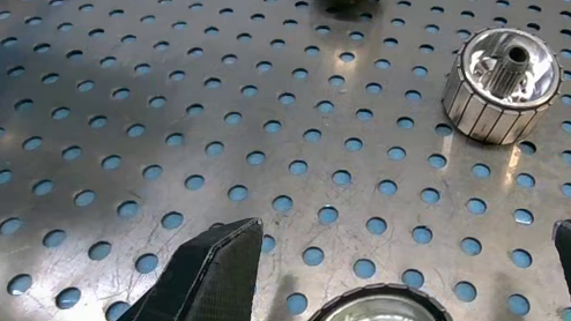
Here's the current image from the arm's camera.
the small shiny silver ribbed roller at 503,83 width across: 3 centimetres
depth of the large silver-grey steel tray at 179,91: 18 centimetres
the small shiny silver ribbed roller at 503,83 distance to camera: 15 centimetres
